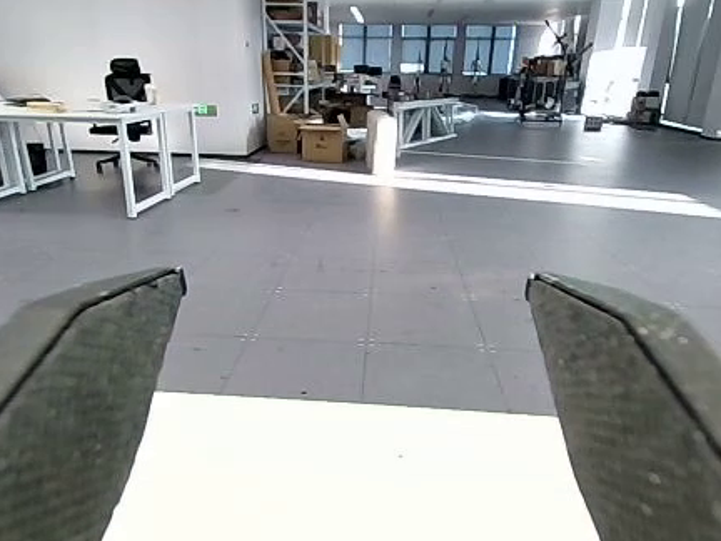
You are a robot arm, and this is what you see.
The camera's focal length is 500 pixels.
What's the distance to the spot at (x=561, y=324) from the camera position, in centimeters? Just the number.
9
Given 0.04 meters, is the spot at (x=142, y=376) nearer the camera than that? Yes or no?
no
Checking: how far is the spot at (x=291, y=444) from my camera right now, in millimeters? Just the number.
478
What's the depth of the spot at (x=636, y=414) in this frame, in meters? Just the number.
0.06
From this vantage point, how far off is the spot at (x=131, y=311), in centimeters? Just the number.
8
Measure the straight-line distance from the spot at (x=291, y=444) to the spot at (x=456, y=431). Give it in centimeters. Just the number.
16
